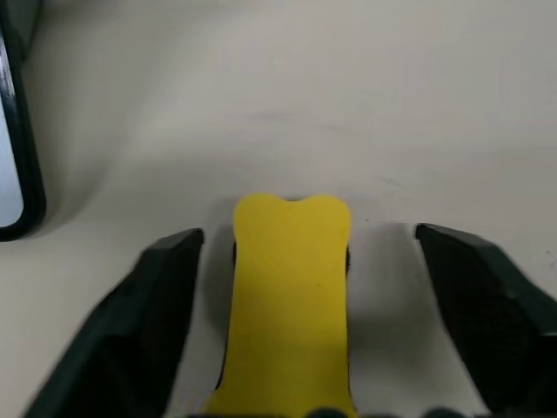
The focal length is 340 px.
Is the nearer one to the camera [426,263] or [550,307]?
[550,307]

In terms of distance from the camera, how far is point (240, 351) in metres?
0.080

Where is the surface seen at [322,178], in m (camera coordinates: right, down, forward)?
(0.017, -0.010, 0.117)

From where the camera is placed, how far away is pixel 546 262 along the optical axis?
0.108 meters

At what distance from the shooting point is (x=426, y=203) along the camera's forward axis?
113 millimetres

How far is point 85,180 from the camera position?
0.115 m

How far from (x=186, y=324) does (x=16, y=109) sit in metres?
0.075

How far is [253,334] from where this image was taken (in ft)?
0.269

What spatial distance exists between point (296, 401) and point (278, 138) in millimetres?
82

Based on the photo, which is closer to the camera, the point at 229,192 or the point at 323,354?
the point at 323,354

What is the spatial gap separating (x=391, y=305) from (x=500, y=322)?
3.5cm

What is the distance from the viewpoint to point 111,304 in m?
0.064

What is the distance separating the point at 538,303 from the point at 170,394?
0.075 meters

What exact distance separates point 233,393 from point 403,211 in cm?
7.5

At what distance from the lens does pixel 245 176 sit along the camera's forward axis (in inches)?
4.63

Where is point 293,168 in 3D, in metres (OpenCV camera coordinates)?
(0.007, -0.014, 0.118)

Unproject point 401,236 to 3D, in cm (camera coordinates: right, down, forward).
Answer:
(4.1, 0.9, 10.9)

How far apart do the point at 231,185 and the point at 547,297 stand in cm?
8.8

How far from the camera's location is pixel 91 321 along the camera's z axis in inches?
2.44

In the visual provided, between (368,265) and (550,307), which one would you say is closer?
(550,307)

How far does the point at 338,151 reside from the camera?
0.120m
